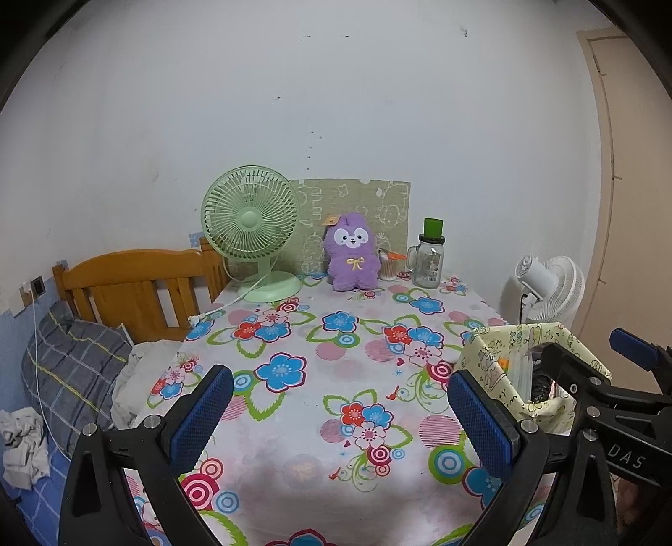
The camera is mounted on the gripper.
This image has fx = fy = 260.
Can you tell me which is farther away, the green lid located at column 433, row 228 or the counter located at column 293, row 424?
the green lid
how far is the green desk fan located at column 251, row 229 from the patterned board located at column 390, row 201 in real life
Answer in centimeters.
43.1 centimeters
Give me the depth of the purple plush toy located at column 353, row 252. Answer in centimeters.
66.2 centimeters
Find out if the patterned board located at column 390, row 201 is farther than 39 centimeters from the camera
yes
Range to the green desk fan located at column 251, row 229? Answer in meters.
0.503 meters
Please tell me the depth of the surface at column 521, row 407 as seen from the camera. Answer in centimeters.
18.9 centimeters
